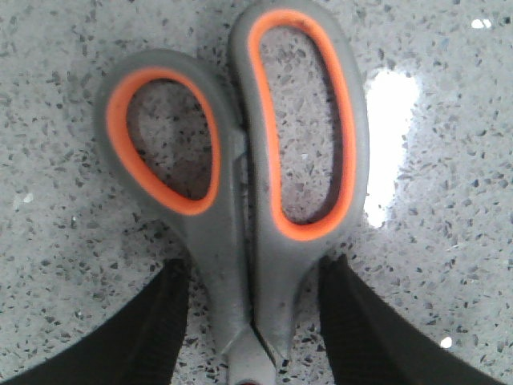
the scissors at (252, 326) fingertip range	0.6 inches
